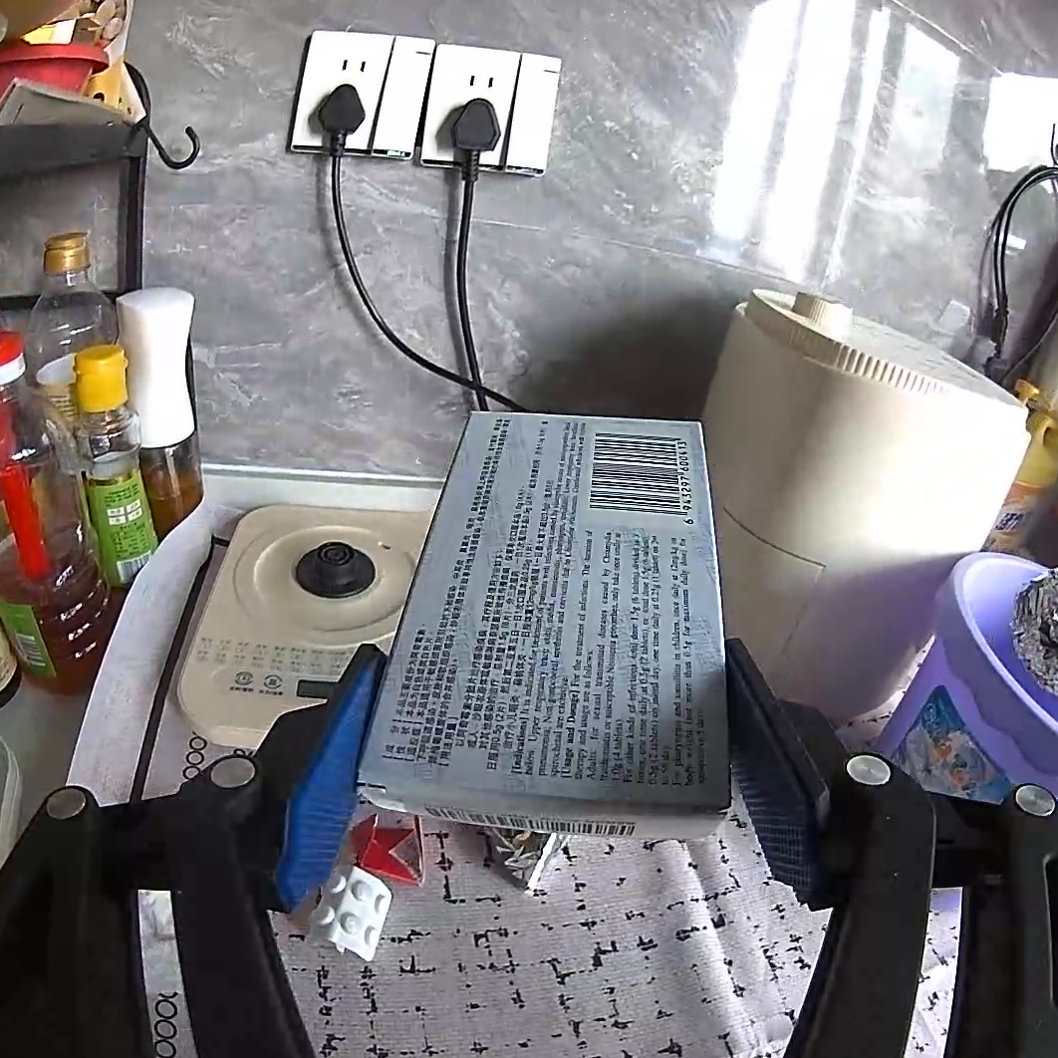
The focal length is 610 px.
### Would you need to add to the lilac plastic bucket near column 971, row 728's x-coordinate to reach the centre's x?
no

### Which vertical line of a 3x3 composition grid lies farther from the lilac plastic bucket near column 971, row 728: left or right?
left

